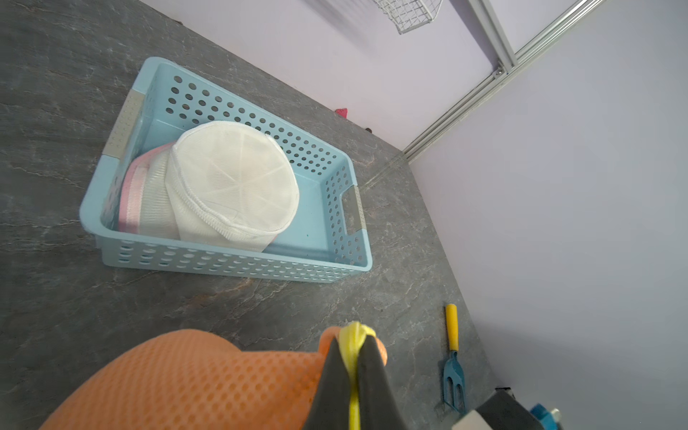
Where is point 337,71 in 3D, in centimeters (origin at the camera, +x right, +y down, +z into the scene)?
(-2.3, -32.4, 59.5)

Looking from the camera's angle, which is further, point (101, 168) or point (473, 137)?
point (473, 137)

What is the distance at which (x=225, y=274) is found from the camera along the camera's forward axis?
283 millimetres

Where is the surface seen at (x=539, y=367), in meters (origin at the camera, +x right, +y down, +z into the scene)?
(0.449, 0.340, 0.565)

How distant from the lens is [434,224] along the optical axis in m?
0.80

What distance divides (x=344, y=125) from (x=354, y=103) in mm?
66

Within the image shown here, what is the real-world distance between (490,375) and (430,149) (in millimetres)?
644

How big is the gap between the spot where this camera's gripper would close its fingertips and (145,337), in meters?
0.23

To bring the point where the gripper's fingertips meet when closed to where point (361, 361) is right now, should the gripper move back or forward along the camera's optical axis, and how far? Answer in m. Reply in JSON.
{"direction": "back", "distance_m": 0.017}

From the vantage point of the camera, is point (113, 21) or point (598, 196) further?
point (598, 196)

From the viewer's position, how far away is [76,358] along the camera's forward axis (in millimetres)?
190

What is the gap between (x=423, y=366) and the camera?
44.7 centimetres

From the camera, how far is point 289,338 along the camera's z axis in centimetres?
30.7

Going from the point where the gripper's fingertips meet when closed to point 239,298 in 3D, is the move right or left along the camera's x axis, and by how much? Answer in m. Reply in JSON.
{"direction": "left", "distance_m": 0.129}

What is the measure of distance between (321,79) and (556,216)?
0.65 meters

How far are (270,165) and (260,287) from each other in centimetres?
16.3

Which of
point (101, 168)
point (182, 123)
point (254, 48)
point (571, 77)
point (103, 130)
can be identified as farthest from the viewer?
point (571, 77)

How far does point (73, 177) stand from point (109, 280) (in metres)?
0.11

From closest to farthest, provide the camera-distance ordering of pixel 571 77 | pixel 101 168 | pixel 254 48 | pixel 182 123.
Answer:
pixel 101 168, pixel 182 123, pixel 254 48, pixel 571 77

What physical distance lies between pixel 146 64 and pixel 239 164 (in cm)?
13.2

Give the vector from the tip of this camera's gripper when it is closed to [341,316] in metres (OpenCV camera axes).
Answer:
(-0.009, 0.101, 0.280)

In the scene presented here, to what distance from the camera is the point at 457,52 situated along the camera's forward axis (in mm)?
637

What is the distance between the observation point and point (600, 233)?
52.7 centimetres

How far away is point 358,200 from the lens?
1.316ft

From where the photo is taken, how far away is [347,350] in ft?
0.27

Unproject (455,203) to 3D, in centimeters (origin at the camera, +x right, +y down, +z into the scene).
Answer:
(34.1, -2.5, 76.2)
